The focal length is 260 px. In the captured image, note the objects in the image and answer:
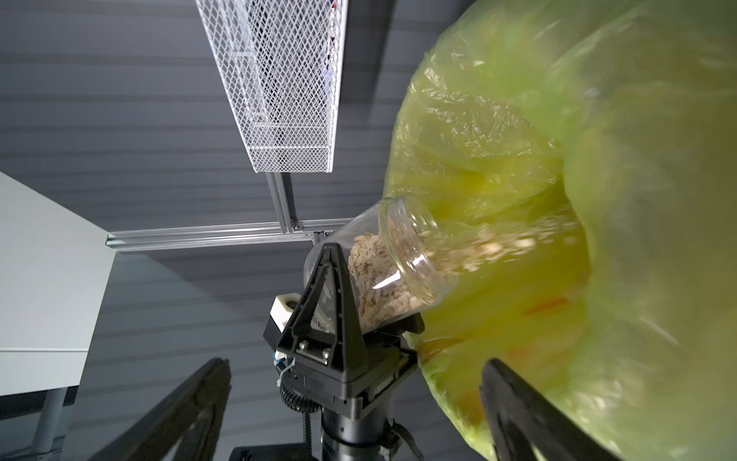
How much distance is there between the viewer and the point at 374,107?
439 mm

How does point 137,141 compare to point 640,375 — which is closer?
point 640,375

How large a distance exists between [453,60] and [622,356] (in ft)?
0.588

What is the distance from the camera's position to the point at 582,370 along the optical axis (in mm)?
93

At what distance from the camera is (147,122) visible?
41.0 cm

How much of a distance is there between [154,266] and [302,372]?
741 millimetres

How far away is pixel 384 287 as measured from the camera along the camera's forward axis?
0.172 meters

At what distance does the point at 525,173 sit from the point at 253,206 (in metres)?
0.592

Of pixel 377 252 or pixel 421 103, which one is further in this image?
pixel 421 103

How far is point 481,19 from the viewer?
5.48 inches

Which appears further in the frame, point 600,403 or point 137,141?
point 137,141

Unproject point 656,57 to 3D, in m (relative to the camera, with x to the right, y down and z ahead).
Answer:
(0.084, -0.044, 0.072)

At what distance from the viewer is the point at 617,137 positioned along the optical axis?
0.079 meters

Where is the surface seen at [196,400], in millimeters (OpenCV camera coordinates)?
(-47, 47, 75)

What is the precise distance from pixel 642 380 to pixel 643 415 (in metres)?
0.013

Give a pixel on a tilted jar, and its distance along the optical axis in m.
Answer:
[399, 263], 0.167 m

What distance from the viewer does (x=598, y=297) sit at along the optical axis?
0.088 m

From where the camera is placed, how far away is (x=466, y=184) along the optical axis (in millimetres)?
286
